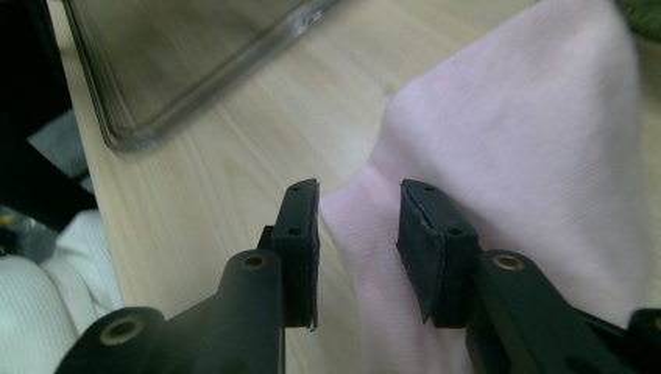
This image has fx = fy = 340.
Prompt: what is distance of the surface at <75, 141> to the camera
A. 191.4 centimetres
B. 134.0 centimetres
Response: B

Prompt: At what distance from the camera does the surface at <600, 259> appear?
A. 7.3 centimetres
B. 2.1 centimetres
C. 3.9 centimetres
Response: A

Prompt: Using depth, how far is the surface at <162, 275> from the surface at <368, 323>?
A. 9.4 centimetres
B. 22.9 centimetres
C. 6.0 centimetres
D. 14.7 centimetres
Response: A

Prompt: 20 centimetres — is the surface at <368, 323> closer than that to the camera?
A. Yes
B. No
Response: A

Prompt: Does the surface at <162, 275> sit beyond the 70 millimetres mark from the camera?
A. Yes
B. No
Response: A

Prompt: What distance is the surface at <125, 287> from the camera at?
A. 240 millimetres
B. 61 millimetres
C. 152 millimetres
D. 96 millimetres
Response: C

